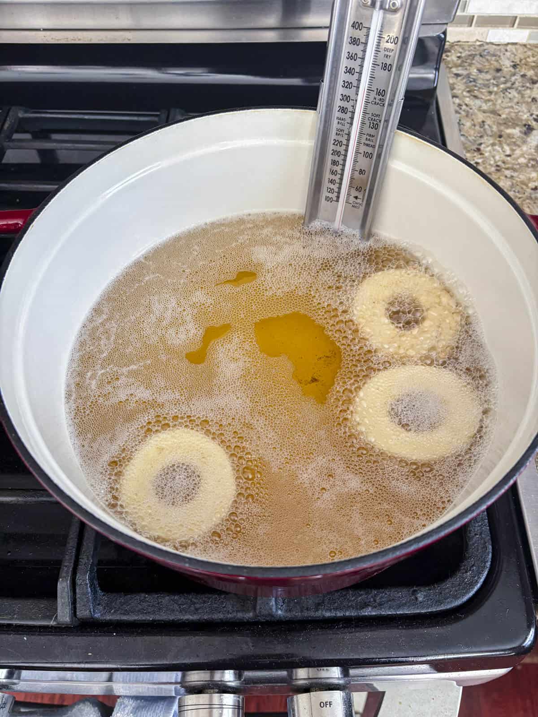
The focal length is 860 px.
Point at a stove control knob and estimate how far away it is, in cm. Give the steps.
Pixel: (211, 680)
Endpoints: (181, 681), (241, 680)
Apparent size = sqrt((241 - 181)**2 + (681 - 680)**2) = 60 px
Physical size ~ 4.2 cm
Distance = focal length * physical size / apparent size = 860 * 4.2 / 60 = 60.2 cm
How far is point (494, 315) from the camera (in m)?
0.738
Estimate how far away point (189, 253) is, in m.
0.817
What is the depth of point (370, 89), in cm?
67.5
